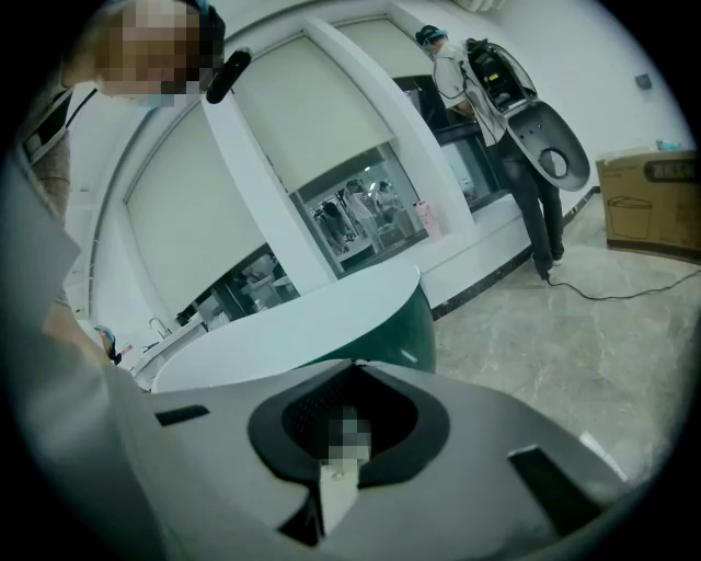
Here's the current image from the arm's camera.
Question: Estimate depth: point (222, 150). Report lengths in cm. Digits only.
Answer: 71.8

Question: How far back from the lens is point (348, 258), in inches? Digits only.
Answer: 50.7

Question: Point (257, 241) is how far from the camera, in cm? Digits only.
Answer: 100.0

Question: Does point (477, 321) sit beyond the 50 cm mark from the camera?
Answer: Yep.

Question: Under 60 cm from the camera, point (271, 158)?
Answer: Nope.

